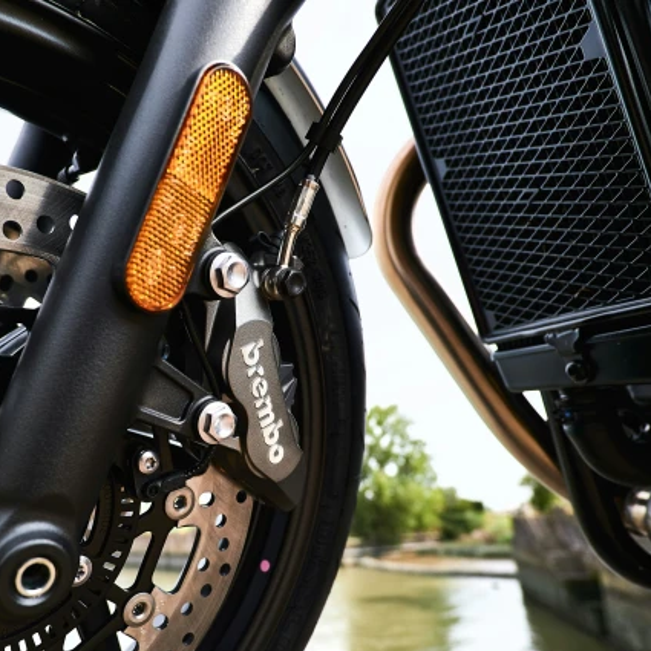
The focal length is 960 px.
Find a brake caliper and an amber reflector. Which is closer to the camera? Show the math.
Brake caliper: at (256, 388), depth ≈ 45.3 cm
Amber reflector: at (189, 189), depth ≈ 40.3 cm
Comparison: 40.3 < 45.3
Answer: amber reflector
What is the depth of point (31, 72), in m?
0.452
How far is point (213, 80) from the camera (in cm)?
40.3
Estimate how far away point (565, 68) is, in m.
0.525
